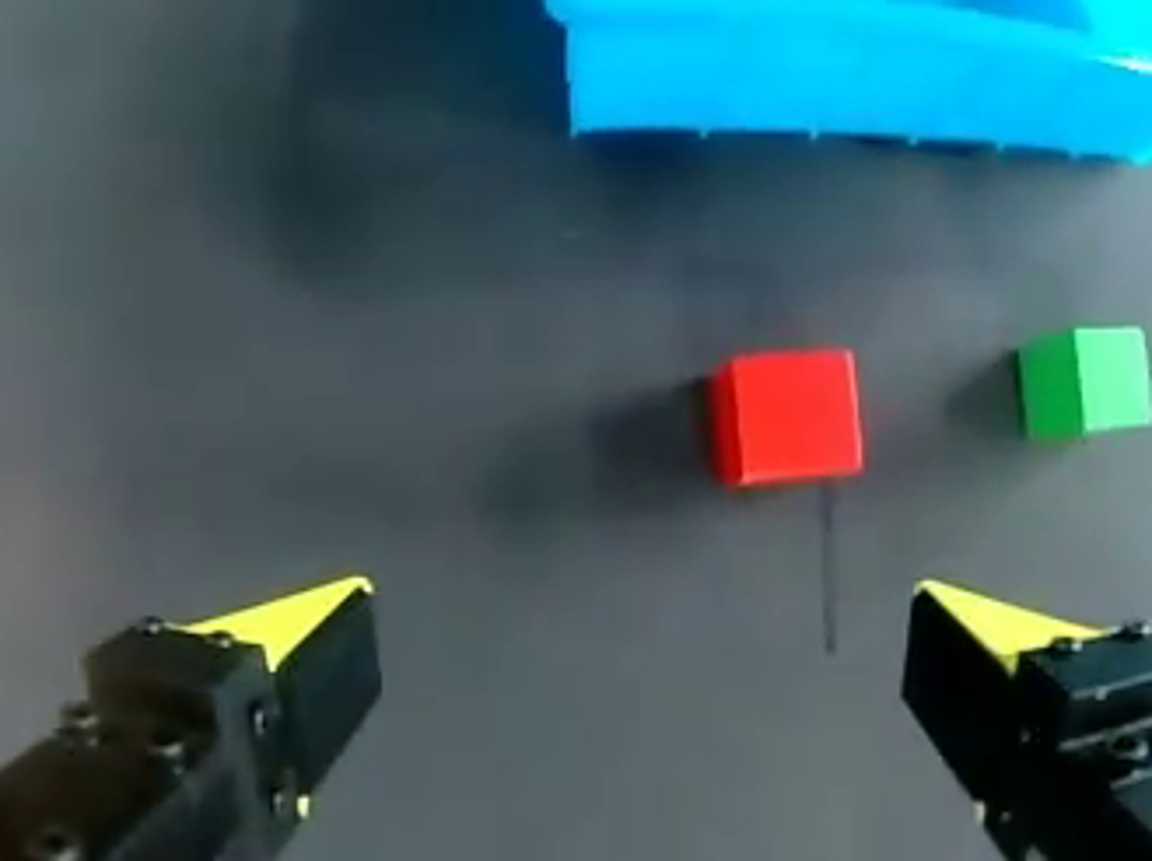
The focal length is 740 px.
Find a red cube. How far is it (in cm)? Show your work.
Position in the image: (786, 421)
Edges: (778, 350), (791, 486)
Apparent size = √((791 − 778)² + (486 − 350)²) = 137 px
True size ≈ 3.2 cm
Distance = focal length × true size ÷ apparent size = 740 × 3.2 ÷ 137 = 17.3 cm
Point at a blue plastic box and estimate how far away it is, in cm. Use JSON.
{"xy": [887, 106], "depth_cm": 19.6}
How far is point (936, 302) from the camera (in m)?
0.21
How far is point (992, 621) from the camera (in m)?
0.08
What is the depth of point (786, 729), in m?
0.18
